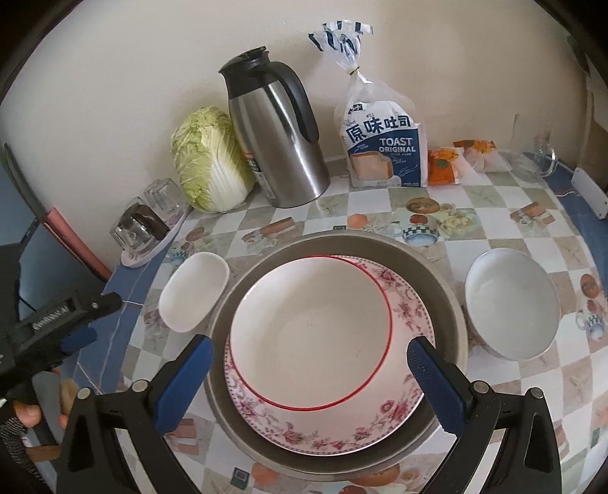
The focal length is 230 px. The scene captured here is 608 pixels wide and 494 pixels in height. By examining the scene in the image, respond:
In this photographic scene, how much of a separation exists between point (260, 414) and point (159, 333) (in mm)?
259

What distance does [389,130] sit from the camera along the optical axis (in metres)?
0.27

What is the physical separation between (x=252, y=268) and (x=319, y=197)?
0.21m

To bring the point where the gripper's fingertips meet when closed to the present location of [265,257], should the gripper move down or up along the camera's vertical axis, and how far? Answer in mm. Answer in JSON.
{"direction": "up", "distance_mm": 47}

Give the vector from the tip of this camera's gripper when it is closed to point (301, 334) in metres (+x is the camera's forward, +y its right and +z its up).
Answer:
(0.092, -0.008, -0.029)

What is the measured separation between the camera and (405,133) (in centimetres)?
26.5

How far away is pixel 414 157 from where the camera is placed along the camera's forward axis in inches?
11.48

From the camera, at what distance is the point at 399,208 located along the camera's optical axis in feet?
1.06

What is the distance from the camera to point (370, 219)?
0.33 m

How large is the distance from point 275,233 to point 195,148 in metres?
0.20

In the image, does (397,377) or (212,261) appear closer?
(397,377)

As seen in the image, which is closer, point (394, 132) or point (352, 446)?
point (352, 446)

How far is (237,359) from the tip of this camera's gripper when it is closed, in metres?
0.06

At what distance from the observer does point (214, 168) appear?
35.7 centimetres

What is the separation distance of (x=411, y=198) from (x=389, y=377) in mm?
268

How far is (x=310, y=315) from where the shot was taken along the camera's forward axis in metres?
0.23

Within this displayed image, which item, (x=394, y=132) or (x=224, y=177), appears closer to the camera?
(x=394, y=132)

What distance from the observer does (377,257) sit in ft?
0.74

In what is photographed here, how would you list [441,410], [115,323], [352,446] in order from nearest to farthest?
[441,410] < [352,446] < [115,323]

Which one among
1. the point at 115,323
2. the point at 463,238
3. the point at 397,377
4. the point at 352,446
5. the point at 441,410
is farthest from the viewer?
the point at 115,323

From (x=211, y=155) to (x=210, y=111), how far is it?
0.09 metres

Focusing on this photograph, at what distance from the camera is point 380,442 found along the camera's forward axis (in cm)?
12.3

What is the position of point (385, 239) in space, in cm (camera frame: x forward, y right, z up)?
(22.5, 7.8, 2.8)

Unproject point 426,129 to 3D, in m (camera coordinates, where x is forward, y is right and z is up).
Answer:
(0.376, 0.246, 0.288)

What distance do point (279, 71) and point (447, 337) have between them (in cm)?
33.6

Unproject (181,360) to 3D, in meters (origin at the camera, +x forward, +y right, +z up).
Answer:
(0.079, -0.052, -0.037)

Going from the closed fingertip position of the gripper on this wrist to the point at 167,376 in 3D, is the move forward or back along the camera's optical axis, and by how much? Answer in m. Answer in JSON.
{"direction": "back", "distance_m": 0.060}
